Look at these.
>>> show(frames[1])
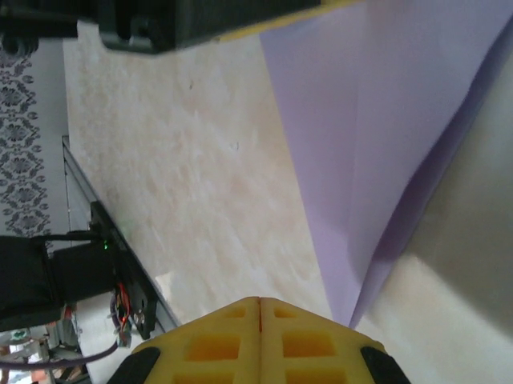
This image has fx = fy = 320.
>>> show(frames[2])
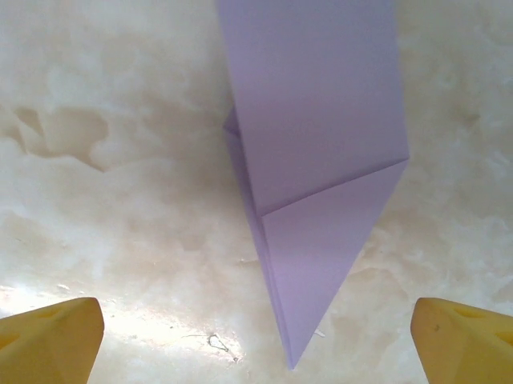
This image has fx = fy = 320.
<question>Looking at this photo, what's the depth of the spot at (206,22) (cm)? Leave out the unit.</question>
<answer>15.3</answer>
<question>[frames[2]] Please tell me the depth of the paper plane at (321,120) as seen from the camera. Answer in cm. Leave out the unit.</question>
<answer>16.8</answer>
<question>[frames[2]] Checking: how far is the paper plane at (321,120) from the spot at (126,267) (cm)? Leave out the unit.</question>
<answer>12.5</answer>
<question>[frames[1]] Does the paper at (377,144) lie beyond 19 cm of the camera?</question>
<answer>No</answer>
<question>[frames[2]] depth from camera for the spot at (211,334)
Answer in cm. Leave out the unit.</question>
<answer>16.6</answer>
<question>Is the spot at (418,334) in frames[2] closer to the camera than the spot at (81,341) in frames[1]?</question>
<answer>Yes</answer>
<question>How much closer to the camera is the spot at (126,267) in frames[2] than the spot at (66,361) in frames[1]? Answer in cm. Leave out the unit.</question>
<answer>16.0</answer>
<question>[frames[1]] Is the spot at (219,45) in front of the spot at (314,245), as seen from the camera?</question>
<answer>No</answer>
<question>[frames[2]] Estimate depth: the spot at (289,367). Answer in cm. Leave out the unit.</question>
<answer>17.6</answer>
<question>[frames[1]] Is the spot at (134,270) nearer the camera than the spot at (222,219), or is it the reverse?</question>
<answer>spot at (222,219)</answer>
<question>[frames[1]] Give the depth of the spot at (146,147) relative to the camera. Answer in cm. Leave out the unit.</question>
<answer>27.0</answer>
